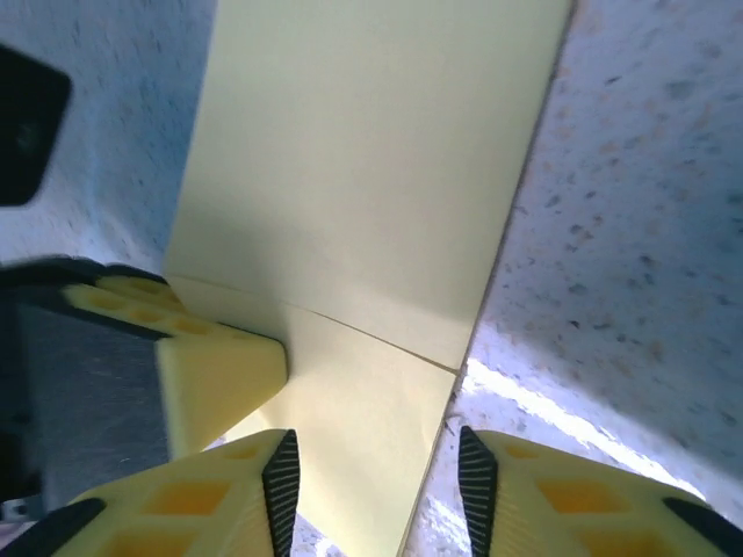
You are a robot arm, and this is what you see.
**Question:** Give the depth of the paper @ (365, 128) relative to the camera. No need to be exact.
**Answer:** 13 cm

**Question:** Could you tell me the side and height adjustment to line the gripper up with the paper @ (365, 128)? No need to be exact.
**Answer:** Left by 0 cm / up by 5 cm

